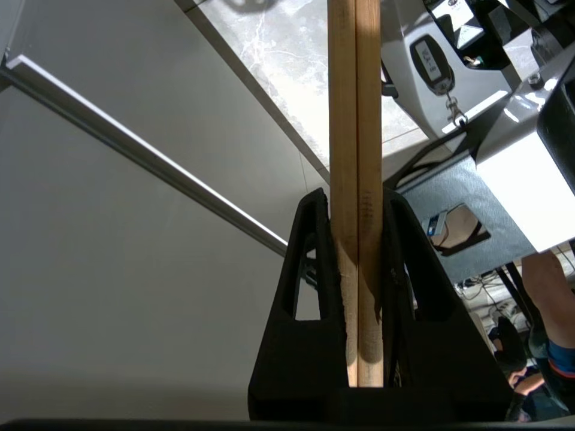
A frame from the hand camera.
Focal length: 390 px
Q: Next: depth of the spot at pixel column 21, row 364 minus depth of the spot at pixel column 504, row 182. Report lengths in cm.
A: -4.8 centimeters
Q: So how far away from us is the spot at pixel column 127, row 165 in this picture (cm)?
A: 41.4 centimeters
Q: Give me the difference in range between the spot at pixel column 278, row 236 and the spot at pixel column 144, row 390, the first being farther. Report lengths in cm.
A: 33.1 centimeters
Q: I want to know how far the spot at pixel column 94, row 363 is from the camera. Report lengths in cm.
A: 28.7 centimeters
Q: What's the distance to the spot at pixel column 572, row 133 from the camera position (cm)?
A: 27.2 centimeters
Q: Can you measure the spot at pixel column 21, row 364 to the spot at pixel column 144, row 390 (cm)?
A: 9.1 centimeters
